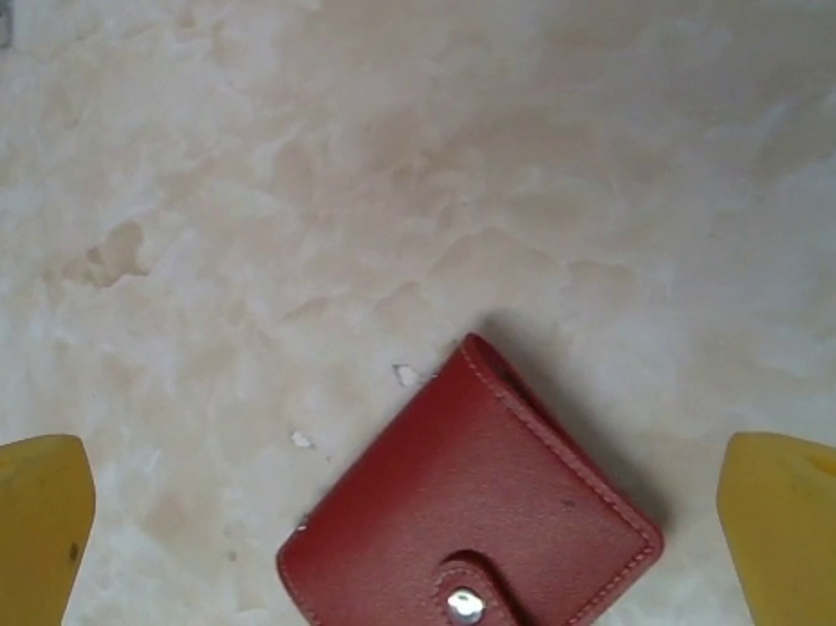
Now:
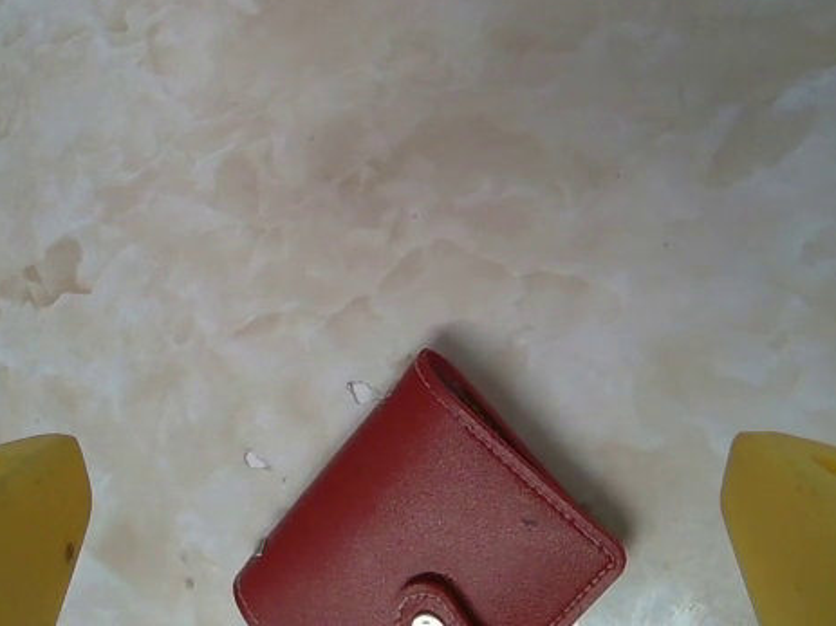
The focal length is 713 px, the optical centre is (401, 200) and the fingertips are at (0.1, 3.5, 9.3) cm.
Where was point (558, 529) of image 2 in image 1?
[598, 512]
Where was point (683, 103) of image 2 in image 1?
[733, 98]
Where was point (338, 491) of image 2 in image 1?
[381, 468]
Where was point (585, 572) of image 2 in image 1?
[623, 556]
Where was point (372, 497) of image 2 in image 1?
[414, 475]
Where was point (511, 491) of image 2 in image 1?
[552, 472]
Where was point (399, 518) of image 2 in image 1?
[440, 496]
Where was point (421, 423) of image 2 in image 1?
[465, 404]
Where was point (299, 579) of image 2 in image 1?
[339, 553]
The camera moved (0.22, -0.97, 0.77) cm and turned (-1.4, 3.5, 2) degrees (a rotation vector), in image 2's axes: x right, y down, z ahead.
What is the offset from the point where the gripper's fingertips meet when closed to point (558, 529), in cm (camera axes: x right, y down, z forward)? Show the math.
Match in image 1: (598, 512)
Lens distortion: small
With the camera's turn undone = (598, 512) rotated by (1.4, -3.5, -2) degrees = (560, 481)
Shift in y = 481 - 529 = -48 px
Pixels from centre = 481 - 200 = 281 px
Depth = (focal length * move down - pixels from centre * move ahead) / shift = (713 * (-0.97) - 281 * 0.77) / (-48) = (-691.61 - 216.37) / (-48) = -907.98 / (-48) = 18.9 cm
Right of the camera = (x - centre x) * depth / focal length = (558 - 401) * 18.9 / 713 = 4.2 cm
Down from the camera = (y - centre y) * depth / focal length = (529 - 200) * 18.9 / 713 = 8.7 cm
Offset = (right, down, depth) - fingertips = (4.2, 8.7, 18.9) - (0.1, 3.5, 9.3) = (4.1, 5.2, 9.6) cm
If I closed now, would that point be between the fingertips? no
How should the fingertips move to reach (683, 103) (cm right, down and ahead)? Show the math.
Match in image 1: (733, 98)
Lens distortion: small
With the camera's turn undone = (733, 98) rotated by (1.4, -3.5, -2) degrees = (679, 72)
Shift in y = 72 - 103 = -31 px
Pixels from centre = 72 - 200 = -128 px
Depth = (focal length * move down - pixels from centre * move ahead) / shift = (713 * (-0.97) - (-128) * 0.77) / (-31) = (-691.61 - (-98.56)) / (-31) = -593.05 / (-31) = 19.1 cm
Right of the camera = (x - centre x) * depth / focal length = (683 - 401) * 19.1 / 713 = 7.6 cm
Down from the camera = (y - centre y) * depth / focal length = (103 - 200) * 19.1 / 713 = -2.6 cm
Offset = (right, down, depth) - fingertips = (7.6, -2.6, 19.1) - (0.1, 3.5, 9.3) = (7.5, -6.1, 9.8) cm
If I closed now, would that point be between the fingertips? no
